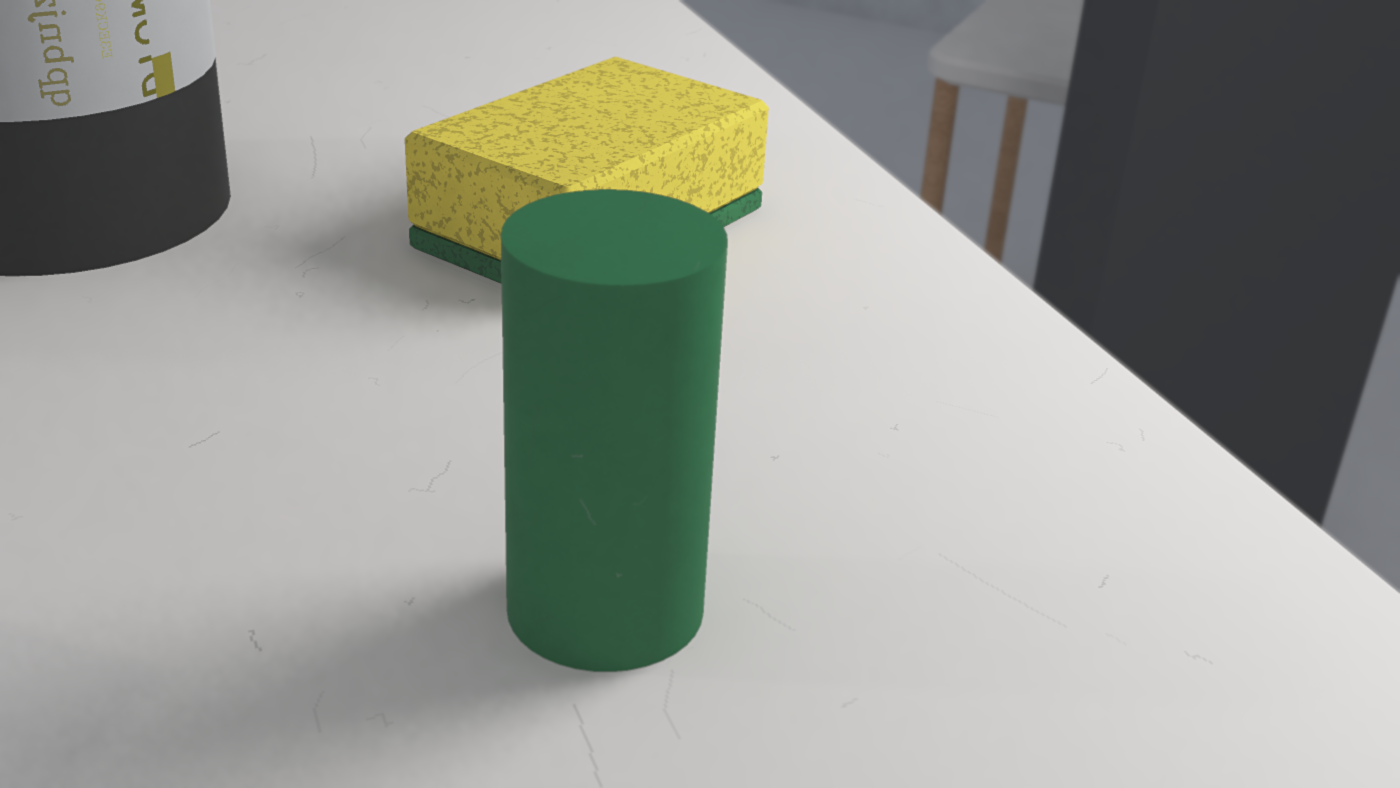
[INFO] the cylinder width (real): 1.4 in
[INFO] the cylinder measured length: 3.2 in
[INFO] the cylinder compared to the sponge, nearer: the cylinder
